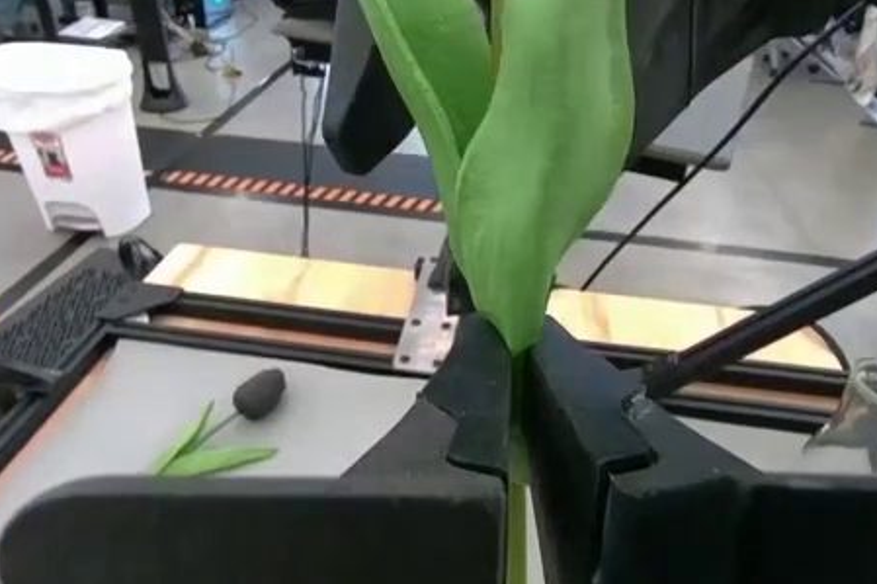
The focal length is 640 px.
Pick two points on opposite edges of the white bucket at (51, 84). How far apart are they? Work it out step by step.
Real size ≈ 64.2 cm
Edges: (48, 44), (73, 230)
Size in the image = √((73 − 48)² + (230 − 44)²) = 188 px
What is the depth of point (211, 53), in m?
4.01
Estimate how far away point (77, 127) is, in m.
2.03
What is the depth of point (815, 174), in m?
2.96
